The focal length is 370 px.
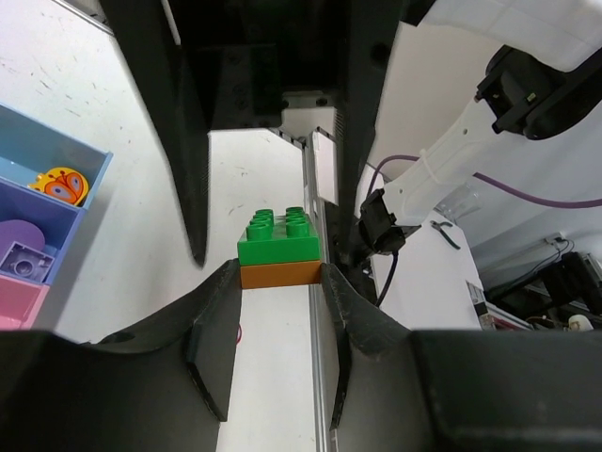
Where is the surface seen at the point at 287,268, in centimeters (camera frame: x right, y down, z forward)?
(-0.3, 1.5, 14.4)

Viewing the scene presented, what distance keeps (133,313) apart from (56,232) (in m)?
0.11

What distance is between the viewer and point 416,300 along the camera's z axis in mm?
738

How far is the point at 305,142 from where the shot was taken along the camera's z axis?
32.10 inches

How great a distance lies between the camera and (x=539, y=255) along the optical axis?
7.800 feet

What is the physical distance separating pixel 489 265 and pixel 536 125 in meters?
2.55

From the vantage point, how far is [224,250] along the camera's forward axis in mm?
491

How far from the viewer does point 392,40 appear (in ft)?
0.42

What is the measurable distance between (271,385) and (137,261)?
211mm

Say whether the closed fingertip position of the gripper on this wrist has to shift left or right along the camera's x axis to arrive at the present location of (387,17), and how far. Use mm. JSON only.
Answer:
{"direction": "right", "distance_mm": 37}

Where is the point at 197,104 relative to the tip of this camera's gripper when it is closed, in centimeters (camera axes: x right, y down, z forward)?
(-3.9, -7.3, 1.8)

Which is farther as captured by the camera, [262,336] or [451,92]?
[451,92]

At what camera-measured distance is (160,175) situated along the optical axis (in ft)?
1.59

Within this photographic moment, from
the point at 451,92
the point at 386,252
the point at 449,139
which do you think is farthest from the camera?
the point at 451,92

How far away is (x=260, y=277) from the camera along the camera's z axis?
14.5cm

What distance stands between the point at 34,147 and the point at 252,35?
0.31 metres

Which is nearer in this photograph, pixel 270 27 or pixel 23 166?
pixel 270 27

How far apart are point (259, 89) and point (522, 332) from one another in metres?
0.16

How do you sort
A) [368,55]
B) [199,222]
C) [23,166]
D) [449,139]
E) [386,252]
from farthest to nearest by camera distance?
[386,252] → [449,139] → [23,166] → [199,222] → [368,55]

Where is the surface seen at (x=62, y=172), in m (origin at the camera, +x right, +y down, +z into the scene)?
(-0.229, -0.056, 0.362)

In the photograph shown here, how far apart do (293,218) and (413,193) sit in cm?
37.8

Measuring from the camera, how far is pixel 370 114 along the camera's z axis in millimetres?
137

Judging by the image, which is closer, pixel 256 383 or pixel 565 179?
pixel 256 383

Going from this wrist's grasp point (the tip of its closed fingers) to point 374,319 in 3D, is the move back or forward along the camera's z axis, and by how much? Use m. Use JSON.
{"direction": "back", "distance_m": 0.062}

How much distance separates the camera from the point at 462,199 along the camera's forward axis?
3.426 feet

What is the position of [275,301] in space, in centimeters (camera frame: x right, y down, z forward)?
(-2.6, 9.8, 50.5)

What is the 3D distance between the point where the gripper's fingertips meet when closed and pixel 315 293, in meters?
0.42
